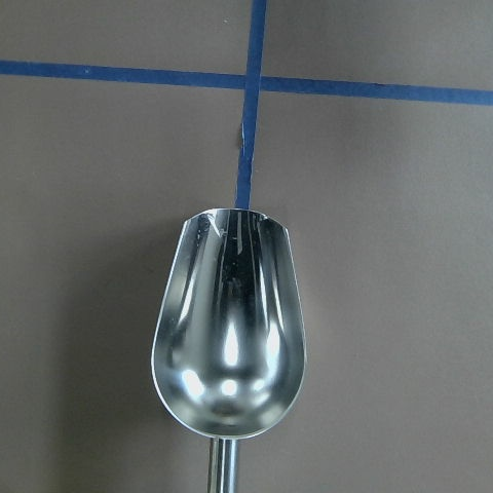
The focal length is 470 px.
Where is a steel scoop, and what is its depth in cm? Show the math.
Location: (230, 328)
Edges: (152, 350), (304, 350)
Span in pixels = 304 - 152 = 152 px
Physical span ≈ 10.1 cm
Distance = focal length × physical span / span in pixels = 470 × 10.1 / 152 = 31.2 cm
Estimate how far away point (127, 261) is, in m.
0.344
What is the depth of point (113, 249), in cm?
34.5
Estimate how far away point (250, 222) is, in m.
0.331
